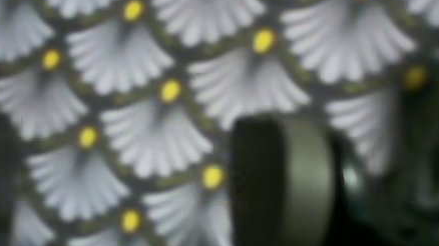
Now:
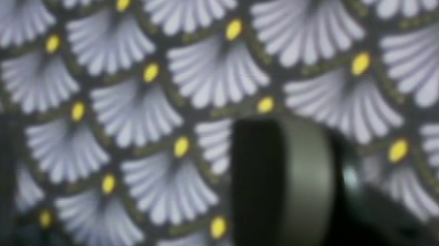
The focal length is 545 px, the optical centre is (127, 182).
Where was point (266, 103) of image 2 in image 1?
[170, 86]
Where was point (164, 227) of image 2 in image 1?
[75, 224]
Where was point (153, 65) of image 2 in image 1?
[53, 51]
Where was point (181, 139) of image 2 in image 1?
[87, 129]
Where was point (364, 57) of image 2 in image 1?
[266, 34]
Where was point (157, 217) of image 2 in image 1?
[67, 213]
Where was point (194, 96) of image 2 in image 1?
[98, 82]
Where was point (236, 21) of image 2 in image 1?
[134, 1]
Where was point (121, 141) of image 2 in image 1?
[25, 134]
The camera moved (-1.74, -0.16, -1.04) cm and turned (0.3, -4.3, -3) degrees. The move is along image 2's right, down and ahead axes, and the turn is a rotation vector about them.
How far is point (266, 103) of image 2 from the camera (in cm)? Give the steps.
Same point in image 1: (170, 86)
Lens distortion: small
With the camera's turn undone = (170, 86) rotated by (-0.3, 4.3, 3) degrees = (216, 92)
Disparity in x = 216 - 266 = -50 px
Pixels from centre = 216 - 127 = 89 px
Depth = (focal length · move right - pixels from centre · move ahead) / disparity = (545 · (-1.74) - 89 · (-1.04)) / (-50) = (-948.3 - (-92.56)) / (-50) = -855.74 / (-50) = 17.1 cm
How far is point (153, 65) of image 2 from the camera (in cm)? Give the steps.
Same point in image 1: (53, 51)
Lens distortion: small
With the camera's turn undone = (53, 51) rotated by (-0.3, 4.3, 3) degrees = (101, 52)
Disparity in x = 101 - 153 = -52 px
Pixels from centre = 101 - 127 = -26 px
Depth = (focal length · move right - pixels from centre · move ahead) / disparity = (545 · (-1.74) - (-26) · (-1.04)) / (-52) = (-948.3 - 27.04) / (-52) = -975.34 / (-52) = 18.8 cm
